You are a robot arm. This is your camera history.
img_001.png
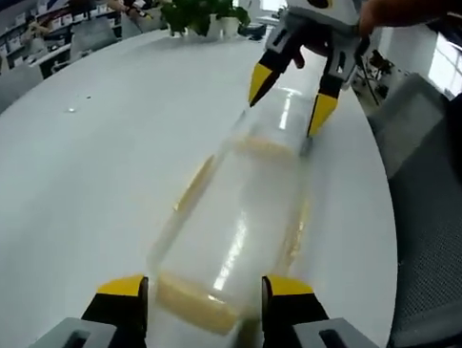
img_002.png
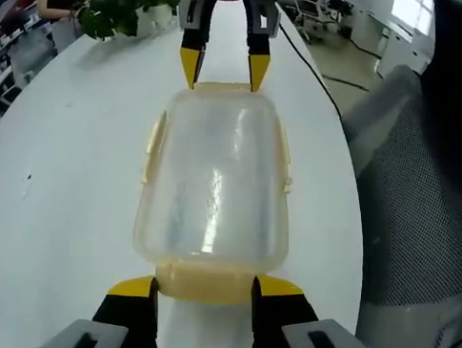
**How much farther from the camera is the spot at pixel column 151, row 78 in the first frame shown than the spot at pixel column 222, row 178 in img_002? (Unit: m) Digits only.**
0.206

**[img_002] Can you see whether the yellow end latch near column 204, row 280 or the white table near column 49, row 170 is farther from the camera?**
white table

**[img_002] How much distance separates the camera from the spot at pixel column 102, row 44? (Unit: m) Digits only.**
0.570

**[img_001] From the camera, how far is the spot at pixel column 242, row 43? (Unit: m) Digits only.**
0.687

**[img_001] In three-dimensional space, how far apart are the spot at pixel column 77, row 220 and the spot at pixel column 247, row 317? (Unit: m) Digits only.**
0.183

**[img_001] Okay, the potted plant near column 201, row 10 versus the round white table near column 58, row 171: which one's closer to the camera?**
round white table

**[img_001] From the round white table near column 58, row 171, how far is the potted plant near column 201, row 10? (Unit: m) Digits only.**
0.709

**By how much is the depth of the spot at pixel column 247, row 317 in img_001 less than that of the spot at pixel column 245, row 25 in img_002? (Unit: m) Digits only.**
0.450

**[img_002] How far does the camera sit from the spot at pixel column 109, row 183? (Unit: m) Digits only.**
0.251

